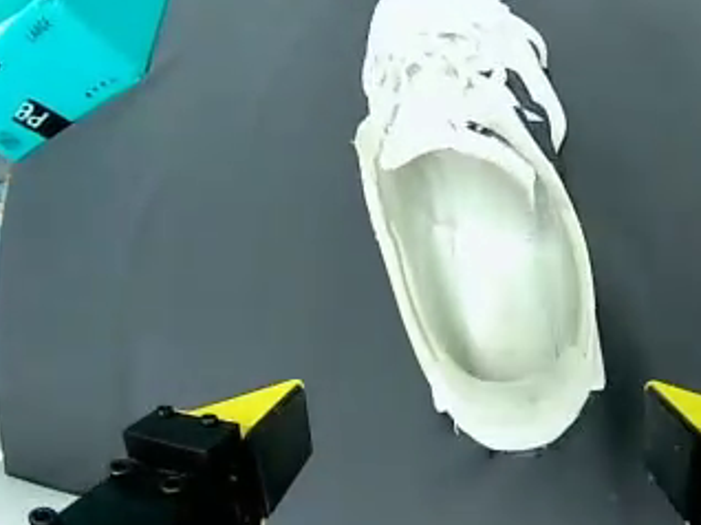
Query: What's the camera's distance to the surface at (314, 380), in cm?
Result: 28.0 cm
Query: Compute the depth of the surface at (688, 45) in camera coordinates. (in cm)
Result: 22.9 cm
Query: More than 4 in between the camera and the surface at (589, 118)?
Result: Yep
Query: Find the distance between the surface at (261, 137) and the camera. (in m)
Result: 0.341 m
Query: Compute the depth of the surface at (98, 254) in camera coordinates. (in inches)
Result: 15.3 in
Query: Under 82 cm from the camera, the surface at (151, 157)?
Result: Yep
